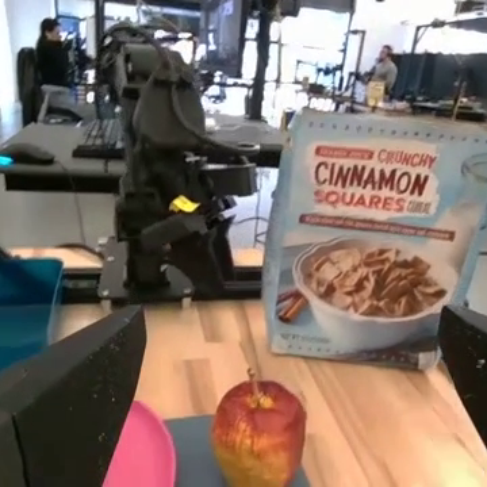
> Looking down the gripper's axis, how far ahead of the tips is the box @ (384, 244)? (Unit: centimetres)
Approx. 33.5 cm.
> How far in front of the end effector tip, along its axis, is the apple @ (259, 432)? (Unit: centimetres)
Approx. 15.0 cm.
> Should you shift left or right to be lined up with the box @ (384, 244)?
Right.
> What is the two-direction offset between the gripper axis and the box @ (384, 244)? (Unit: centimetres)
Right: 12.2 cm / down: 10.3 cm.
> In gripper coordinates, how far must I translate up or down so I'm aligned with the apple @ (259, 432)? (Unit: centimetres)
Down: 17.7 cm.
